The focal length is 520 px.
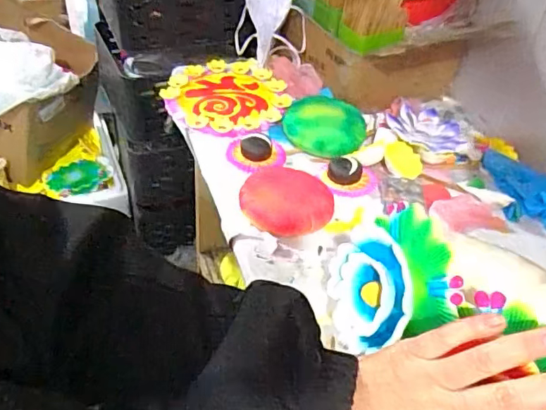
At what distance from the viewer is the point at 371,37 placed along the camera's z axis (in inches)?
29.33

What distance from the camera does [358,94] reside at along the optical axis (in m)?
0.823

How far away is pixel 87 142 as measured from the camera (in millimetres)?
1384

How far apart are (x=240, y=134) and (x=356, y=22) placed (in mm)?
228

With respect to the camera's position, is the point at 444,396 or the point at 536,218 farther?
the point at 536,218

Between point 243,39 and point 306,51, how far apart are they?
0.106 meters

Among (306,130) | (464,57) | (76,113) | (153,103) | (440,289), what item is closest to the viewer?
(440,289)

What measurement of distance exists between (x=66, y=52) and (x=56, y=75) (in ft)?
0.620

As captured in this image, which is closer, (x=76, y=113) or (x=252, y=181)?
(x=252, y=181)

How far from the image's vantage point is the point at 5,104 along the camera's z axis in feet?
3.200

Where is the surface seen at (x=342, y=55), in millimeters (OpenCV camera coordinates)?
(103, -221, 778)

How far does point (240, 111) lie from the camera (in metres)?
0.792

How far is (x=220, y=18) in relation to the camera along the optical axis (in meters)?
0.873

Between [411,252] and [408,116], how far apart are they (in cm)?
40.3

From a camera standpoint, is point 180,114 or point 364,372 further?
point 180,114

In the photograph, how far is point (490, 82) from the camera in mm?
803

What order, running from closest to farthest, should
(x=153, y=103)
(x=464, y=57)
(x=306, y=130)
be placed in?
(x=306, y=130) < (x=464, y=57) < (x=153, y=103)

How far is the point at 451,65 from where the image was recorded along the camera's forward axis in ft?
2.745

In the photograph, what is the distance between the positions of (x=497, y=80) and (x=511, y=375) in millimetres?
605

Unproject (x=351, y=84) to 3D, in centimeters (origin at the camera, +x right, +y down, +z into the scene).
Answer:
(12.1, -18.6, 81.0)

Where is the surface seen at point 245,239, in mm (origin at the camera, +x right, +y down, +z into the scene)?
(-31, 39, 593)

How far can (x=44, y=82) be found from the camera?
1025mm

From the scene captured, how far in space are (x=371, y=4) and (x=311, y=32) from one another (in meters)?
0.131
